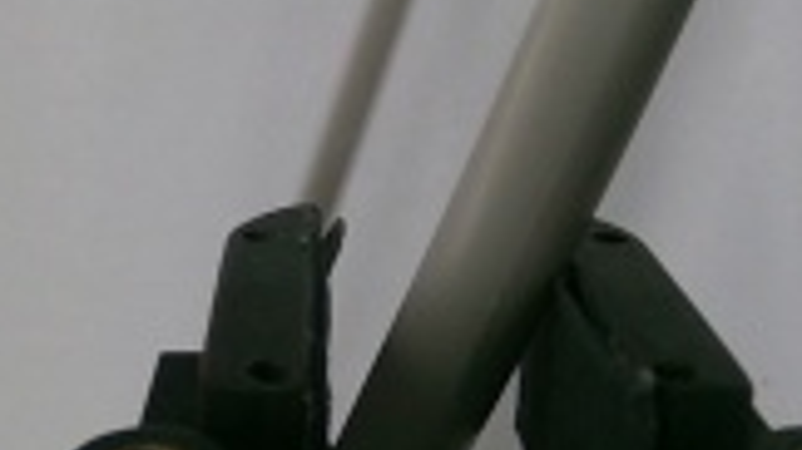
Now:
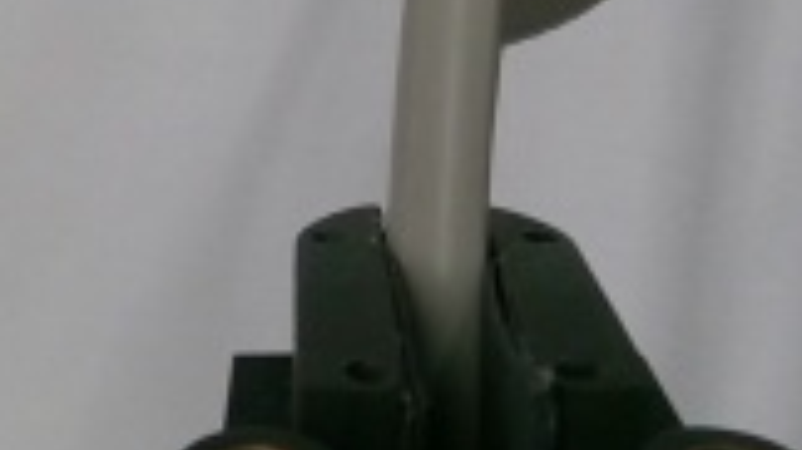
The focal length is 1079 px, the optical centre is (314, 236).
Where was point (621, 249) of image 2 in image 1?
hidden
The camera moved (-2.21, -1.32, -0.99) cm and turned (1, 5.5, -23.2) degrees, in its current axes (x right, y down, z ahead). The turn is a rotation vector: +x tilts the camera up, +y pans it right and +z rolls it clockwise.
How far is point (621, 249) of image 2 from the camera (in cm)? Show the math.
Match in image 1: hidden, so can't triangulate
Estimated depth ≈ 22.8 cm
